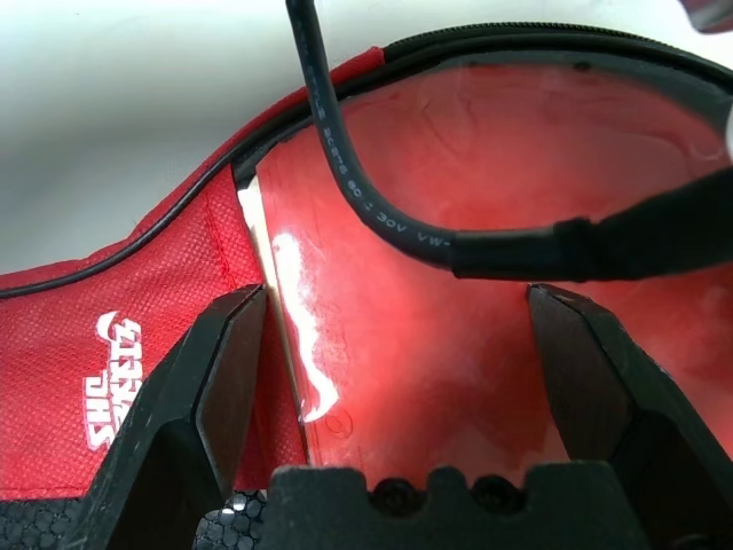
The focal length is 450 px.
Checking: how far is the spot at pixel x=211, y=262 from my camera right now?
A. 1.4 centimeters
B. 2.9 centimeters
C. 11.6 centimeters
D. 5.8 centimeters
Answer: C
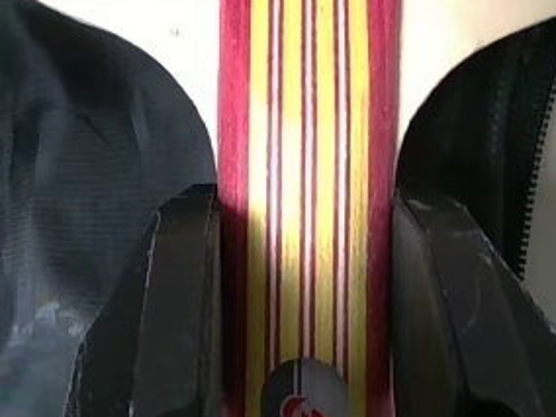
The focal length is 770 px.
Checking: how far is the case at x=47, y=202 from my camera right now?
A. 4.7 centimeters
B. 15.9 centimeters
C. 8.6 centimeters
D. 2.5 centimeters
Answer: B
